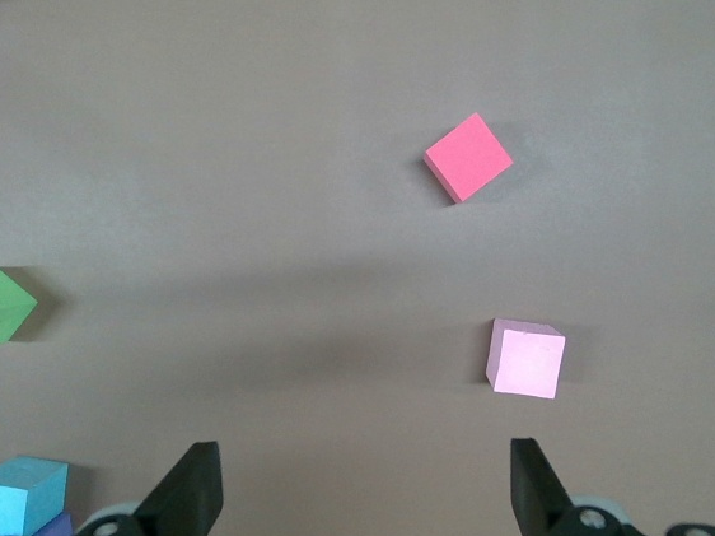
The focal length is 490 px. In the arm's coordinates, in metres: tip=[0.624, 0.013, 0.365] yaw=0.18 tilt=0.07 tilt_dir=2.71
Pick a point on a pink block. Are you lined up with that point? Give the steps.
Pink block: at (468, 157)
Where the gripper would land: (406, 295)
Error right in the picture ≈ 0.062 m
Error up in the picture ≈ 0.138 m
Picture right, in the arm's axes = (cos(yaw), sin(yaw)) = (cos(0.18), sin(0.18)) = (0.984, 0.179)
Picture up, in the arm's axes = (-sin(yaw), cos(yaw)) = (-0.179, 0.984)
Move = error right · picture right + error up · picture up = 0.062 · (0.984, 0.179) + 0.138 · (-0.179, 0.984) = (0.036, 0.147) m
New position = tip + move = (0.624, 0.013) + (0.036, 0.147) = (0.660, 0.160) m
Distance to move = √(0.036² + 0.147²) = 0.151 m
Lined up (within 0.02 m)? 0.151 ≥ 0.02, so no
